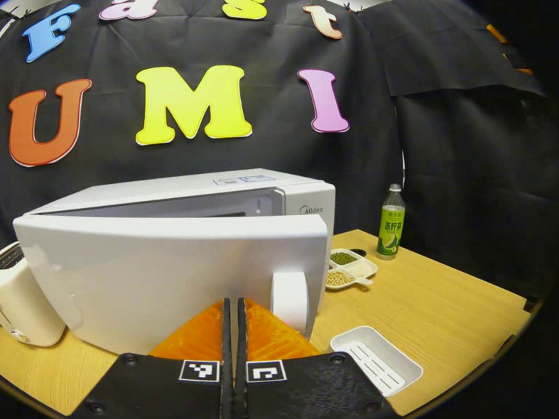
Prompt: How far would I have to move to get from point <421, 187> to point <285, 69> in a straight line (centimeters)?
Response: About 73.7 centimeters.

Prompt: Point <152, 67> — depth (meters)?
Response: About 0.460 meters.

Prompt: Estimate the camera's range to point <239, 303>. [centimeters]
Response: About 13.1 centimeters.

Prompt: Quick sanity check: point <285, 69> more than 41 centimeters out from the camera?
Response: Yes.

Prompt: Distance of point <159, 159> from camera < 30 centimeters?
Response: No.

